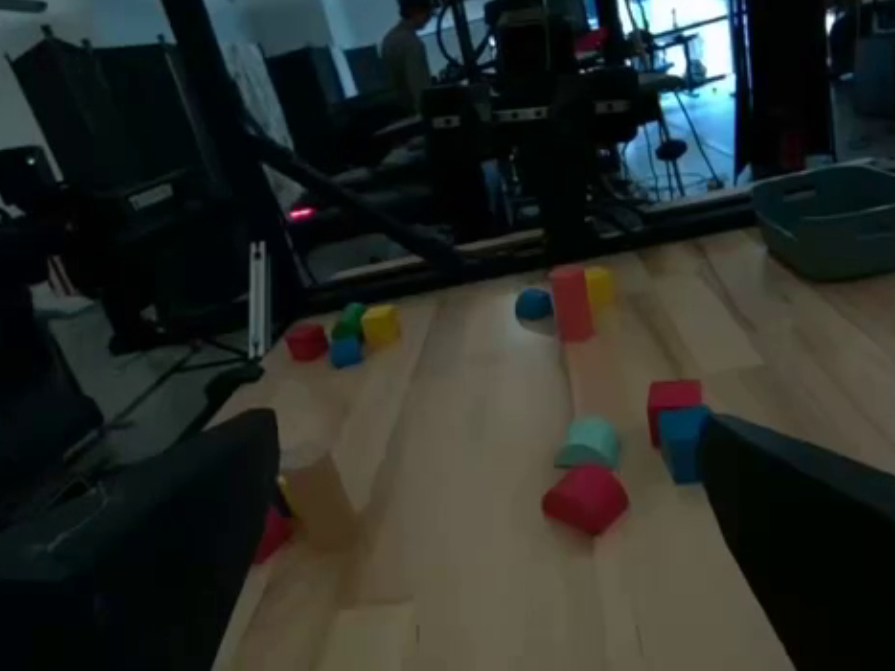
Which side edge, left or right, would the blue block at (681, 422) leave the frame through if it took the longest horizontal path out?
left
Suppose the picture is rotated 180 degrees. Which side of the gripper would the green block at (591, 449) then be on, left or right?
left
